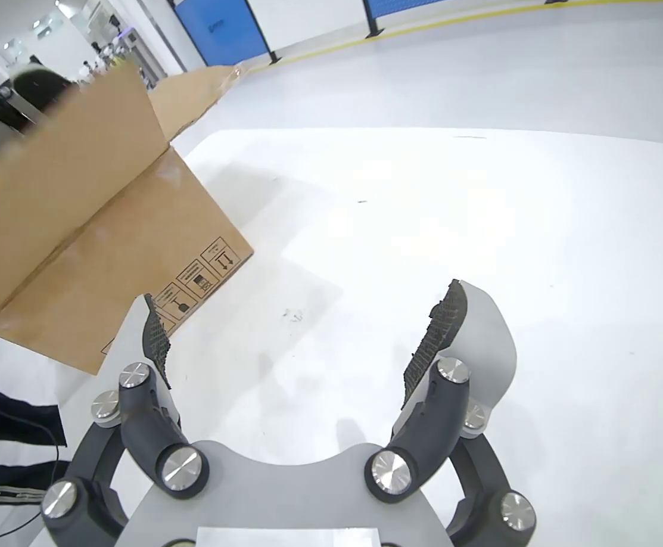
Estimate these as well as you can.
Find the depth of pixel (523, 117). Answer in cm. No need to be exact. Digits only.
130
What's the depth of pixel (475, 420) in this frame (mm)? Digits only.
79
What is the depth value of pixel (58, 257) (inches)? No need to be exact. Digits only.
9
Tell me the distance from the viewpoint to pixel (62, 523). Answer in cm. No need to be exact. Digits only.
5
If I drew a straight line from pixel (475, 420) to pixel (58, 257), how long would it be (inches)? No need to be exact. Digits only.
13
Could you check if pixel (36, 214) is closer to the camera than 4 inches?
No
